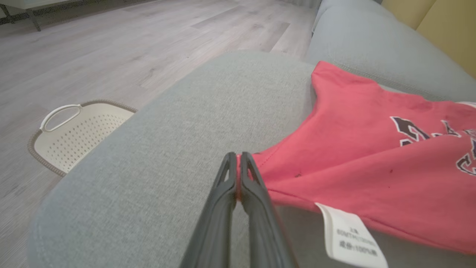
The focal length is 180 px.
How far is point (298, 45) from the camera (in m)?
1.530
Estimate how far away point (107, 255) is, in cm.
13.0
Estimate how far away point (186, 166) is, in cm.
17.6
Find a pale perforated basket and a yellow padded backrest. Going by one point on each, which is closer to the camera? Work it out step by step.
Pale perforated basket: at (61, 144), depth ≈ 47.9 cm
Yellow padded backrest: at (409, 10), depth ≈ 124.0 cm
Comparison: 47.9 < 124.0
Closer to the camera: pale perforated basket
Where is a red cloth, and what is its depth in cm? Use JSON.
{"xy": [392, 130], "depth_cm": 21.1}
